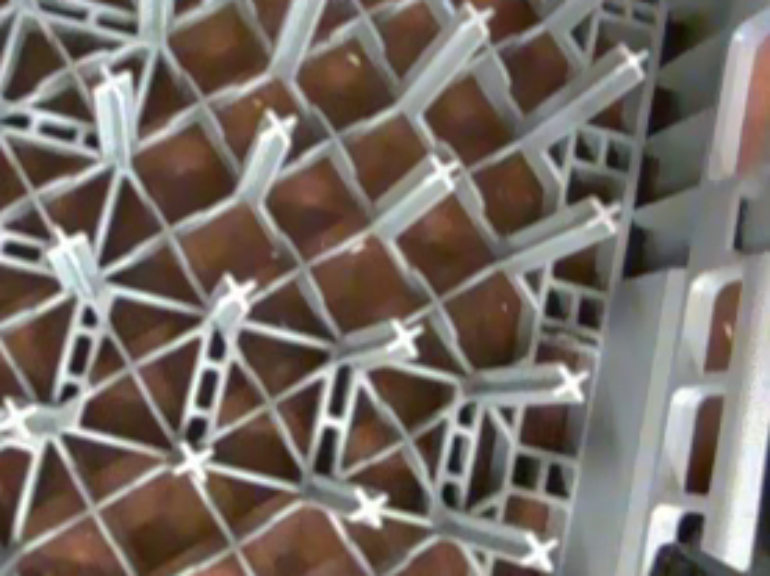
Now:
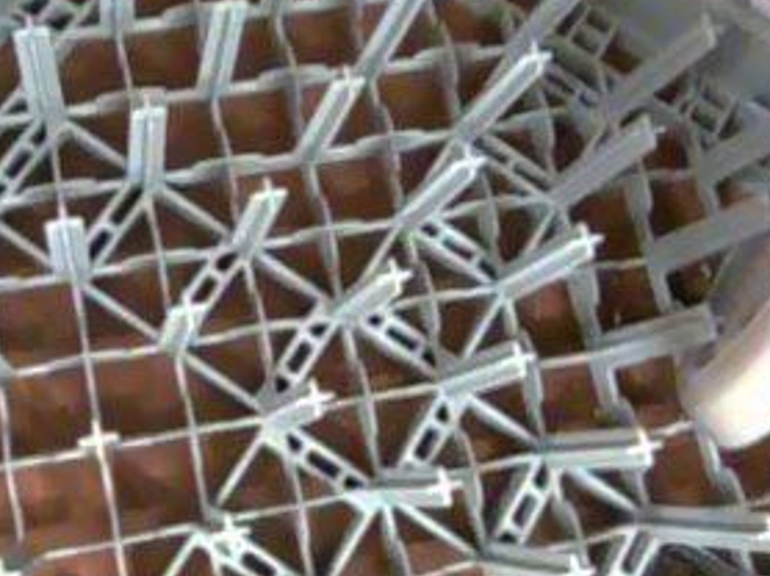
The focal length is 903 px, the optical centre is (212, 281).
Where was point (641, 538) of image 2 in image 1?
[343, 375]
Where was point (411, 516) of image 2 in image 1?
[85, 438]
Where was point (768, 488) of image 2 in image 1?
[469, 274]
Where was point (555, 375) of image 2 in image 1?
[208, 231]
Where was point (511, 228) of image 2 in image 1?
hidden
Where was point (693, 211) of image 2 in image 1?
out of view
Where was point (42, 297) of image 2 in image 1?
out of view
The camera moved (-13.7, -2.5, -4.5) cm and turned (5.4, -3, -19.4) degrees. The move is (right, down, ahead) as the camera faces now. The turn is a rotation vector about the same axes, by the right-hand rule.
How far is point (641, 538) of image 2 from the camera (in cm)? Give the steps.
In image 1: (343, 375)
Lens distortion: small
With the camera's turn undone = (343, 375) rotated by (-5.4, 3, 19.4) degrees = (339, 509)
Disparity in x = 339 - 641 = -302 px
Pixels from centre = 339 - 212 = 127 px
Depth = (focal length * move right - pixels from centre * move ahead) / disparity = (903 * (-13.7) - 127 * (-4.5)) / (-302) = (-12371.1 - (-571.5)) / (-302) = -11799.6 / (-302) = 39.1 cm
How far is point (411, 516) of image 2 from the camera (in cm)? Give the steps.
In image 1: (85, 438)
Lens distortion: small
With the camera's turn undone = (85, 438) rotated by (-5.4, 3, 19.4) degrees = (70, 480)
Disparity in x = 70 - 411 = -341 px
Pixels from centre = 70 - 212 = -142 px
Depth = (focal length * move right - pixels from centre * move ahead) / disparity = (903 * (-13.7) - (-142) * (-4.5)) / (-341) = (-12371.1 - 639) / (-341) = -13010.1 / (-341) = 38.2 cm
